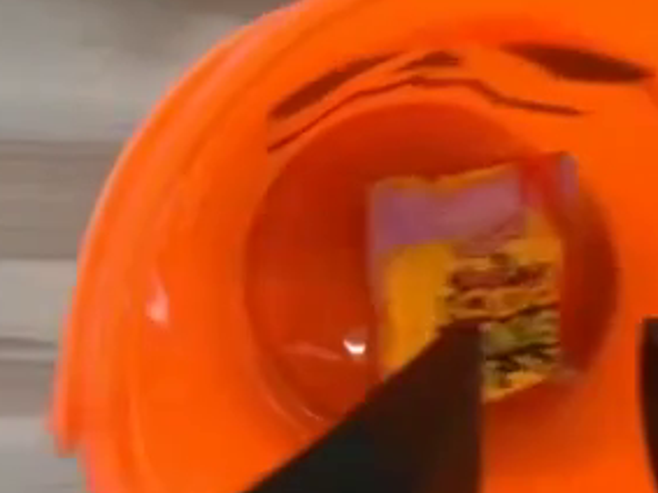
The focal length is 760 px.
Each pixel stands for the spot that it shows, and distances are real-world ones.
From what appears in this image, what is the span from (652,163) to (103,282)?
120 millimetres

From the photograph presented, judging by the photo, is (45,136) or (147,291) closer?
(147,291)

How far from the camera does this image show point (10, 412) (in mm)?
235

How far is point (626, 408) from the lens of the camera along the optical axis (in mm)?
177

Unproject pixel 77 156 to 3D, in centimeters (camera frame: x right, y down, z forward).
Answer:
(-6.8, -2.5, 22.9)

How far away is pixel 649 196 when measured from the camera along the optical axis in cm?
17.3

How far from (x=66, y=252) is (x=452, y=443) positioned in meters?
0.179

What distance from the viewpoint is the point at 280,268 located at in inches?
8.15

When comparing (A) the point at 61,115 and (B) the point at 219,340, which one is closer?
(B) the point at 219,340

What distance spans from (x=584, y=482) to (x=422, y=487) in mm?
123

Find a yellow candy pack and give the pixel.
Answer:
(482, 270)

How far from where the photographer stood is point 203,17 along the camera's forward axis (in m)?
0.227

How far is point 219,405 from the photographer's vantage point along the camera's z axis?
0.578 ft

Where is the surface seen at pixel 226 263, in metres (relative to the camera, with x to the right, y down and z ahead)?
(-0.024, 0.004, 0.198)

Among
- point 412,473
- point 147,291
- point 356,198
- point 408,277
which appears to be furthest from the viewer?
point 356,198

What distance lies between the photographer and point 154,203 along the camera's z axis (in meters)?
0.119

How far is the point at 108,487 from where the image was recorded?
122mm

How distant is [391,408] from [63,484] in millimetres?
187
